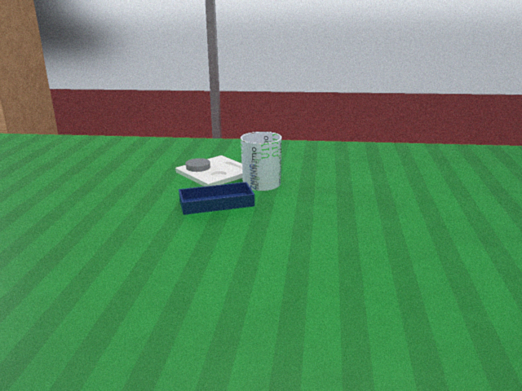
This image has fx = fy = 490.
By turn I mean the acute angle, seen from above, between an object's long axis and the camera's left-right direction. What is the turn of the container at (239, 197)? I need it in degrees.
Roughly 15 deg.
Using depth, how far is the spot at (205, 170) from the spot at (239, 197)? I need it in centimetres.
Roughly 14.8 centimeters.
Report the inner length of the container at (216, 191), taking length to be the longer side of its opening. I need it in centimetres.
Roughly 9.9 centimeters.
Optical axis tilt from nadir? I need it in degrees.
Roughly 67 deg.
